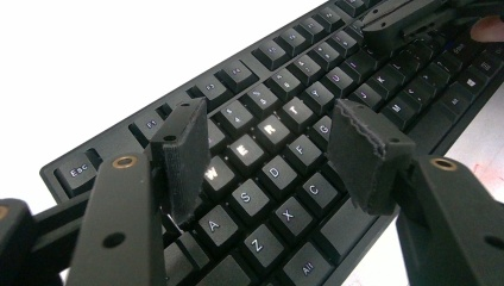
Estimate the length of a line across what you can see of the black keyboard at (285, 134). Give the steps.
Real size ≈ 13.0 cm
Opposite edges: (238, 53), (358, 259)
Apparent size = √((358 - 238)² + (259 - 53)²) = 238 px
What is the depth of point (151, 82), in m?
0.166
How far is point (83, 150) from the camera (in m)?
0.122
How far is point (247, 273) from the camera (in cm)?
10.6
